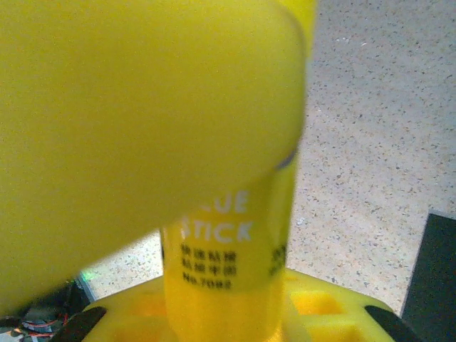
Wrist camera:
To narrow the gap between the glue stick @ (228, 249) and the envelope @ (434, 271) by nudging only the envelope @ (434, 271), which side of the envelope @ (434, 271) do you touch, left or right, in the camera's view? right
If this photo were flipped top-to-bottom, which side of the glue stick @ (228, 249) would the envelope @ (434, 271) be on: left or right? right
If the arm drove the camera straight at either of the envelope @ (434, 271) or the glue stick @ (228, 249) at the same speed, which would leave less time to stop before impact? the glue stick
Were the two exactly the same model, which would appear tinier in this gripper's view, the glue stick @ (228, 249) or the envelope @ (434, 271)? the envelope
